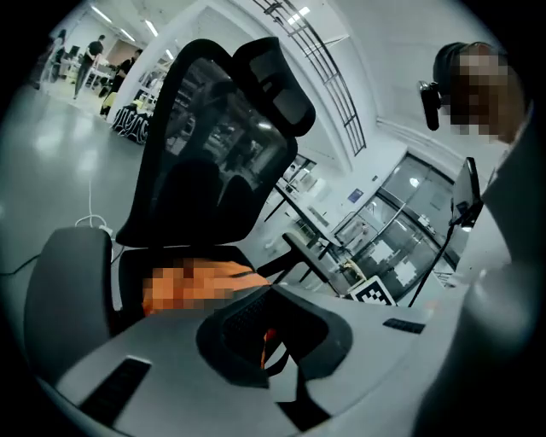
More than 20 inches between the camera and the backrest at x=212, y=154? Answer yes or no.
no
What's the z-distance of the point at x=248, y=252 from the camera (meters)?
approximately 1.441 meters
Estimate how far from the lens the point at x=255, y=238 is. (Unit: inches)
approximately 69.5 inches
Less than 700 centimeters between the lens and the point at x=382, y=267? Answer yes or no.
yes
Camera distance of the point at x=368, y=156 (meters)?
approximately 3.509 meters
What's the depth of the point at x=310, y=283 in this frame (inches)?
approximately 66.0 inches
